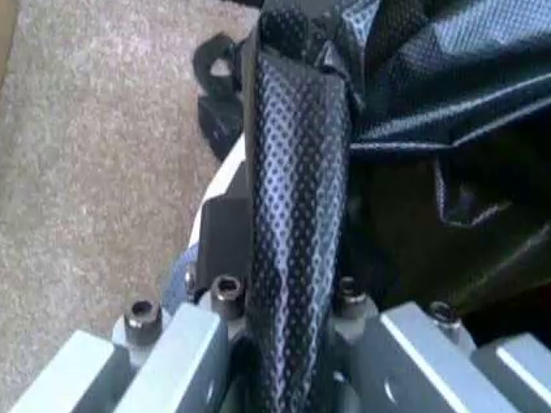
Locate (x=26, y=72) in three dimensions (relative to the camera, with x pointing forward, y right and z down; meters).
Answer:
(0.389, -0.247, -0.100)

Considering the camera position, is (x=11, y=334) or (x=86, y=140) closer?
(x=11, y=334)

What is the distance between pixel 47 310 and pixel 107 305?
0.166ft

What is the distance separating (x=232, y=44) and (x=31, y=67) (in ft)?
0.710

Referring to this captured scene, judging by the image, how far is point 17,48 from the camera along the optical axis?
1.281 ft

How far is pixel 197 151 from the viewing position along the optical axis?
1.440ft

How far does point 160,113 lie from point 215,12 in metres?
0.124

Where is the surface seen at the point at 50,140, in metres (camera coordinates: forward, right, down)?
(0.382, -0.217, -0.048)

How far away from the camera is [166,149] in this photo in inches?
16.76

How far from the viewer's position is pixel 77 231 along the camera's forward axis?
373 mm

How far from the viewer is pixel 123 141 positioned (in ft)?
1.345

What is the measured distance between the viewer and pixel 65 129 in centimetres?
39.0

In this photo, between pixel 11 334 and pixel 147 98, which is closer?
pixel 11 334

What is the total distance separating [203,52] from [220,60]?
20mm

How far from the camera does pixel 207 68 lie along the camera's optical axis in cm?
46.6

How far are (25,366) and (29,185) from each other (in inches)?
4.77

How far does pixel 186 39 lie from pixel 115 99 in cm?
10.0

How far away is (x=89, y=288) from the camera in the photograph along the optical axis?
1.199 feet

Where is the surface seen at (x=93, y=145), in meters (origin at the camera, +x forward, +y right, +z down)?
(0.397, -0.180, -0.045)

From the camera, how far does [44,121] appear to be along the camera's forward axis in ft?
1.261

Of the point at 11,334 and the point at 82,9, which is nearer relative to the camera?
the point at 11,334
